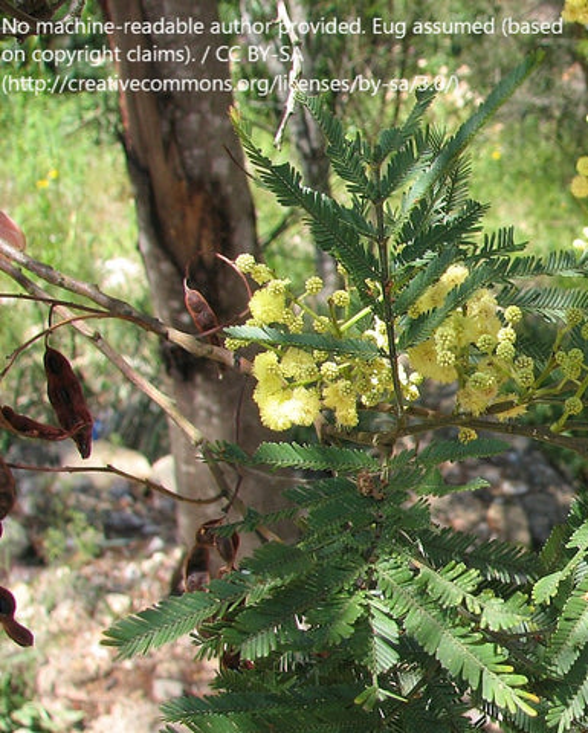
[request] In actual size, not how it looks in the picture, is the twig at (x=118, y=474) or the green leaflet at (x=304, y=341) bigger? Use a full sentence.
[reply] In actual size, the bigger of the green leaflet at (x=304, y=341) and the twig at (x=118, y=474) is the twig.
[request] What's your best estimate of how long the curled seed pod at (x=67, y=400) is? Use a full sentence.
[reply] Along its longest axis, the curled seed pod at (x=67, y=400) measures 1.3 in.
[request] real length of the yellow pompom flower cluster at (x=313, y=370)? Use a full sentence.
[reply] Measured along its longest side, the yellow pompom flower cluster at (x=313, y=370) is about 2.0 in.
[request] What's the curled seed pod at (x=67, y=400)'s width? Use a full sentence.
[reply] The span of the curled seed pod at (x=67, y=400) from edge to edge is 0.4 in.
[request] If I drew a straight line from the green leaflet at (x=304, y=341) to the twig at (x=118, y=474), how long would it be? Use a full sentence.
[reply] A straight line from the green leaflet at (x=304, y=341) to the twig at (x=118, y=474) would be 3.5 in long.
